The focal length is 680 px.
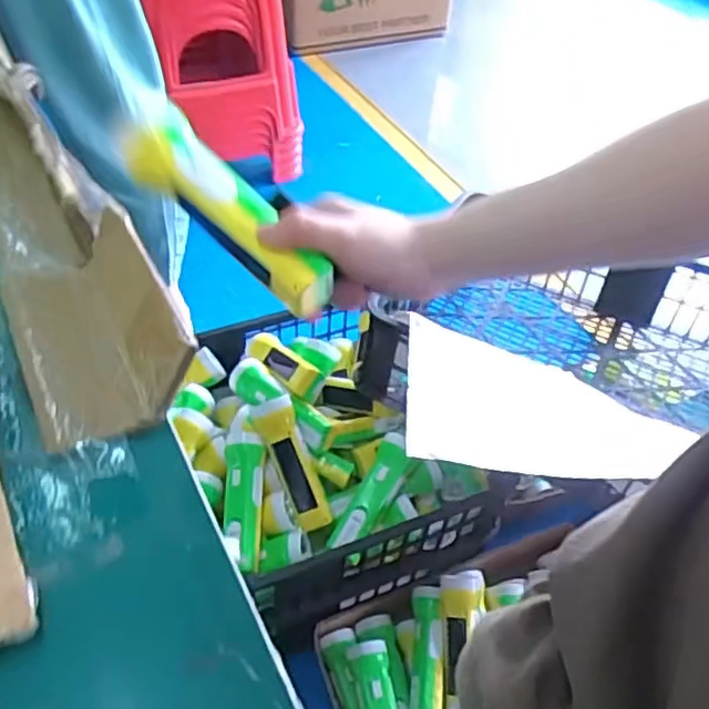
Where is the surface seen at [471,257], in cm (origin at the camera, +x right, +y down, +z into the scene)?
(7.1, -5.9, 41.7)

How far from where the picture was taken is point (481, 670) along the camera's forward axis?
328 mm

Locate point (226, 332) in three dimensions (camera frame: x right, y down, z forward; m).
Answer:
(-0.184, -0.031, 0.982)

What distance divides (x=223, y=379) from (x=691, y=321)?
0.70 meters

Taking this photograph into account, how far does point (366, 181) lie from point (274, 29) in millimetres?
445

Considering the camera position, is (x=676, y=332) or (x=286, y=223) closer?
(x=286, y=223)

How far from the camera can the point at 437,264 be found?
1.383 feet

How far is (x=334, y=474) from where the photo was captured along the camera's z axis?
857 mm

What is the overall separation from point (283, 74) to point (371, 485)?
1028 mm

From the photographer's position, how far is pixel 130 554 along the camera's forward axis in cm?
26.6

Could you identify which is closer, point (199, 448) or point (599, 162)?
point (599, 162)

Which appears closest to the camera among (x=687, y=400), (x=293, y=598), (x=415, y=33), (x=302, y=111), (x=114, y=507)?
(x=114, y=507)

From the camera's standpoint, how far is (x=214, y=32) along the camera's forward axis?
140.3 cm

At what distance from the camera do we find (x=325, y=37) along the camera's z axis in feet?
6.85

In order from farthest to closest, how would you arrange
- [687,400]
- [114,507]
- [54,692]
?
[687,400], [114,507], [54,692]

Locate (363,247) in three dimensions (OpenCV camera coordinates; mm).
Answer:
(6, -66, 418)

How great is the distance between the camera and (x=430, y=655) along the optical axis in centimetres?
86.3

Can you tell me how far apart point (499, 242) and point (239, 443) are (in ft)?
1.67

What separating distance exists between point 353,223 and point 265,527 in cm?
51.6

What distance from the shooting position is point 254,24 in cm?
142.7

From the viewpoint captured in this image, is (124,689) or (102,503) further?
(102,503)

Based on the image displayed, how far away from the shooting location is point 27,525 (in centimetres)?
26.9

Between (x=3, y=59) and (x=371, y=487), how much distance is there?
0.60 m
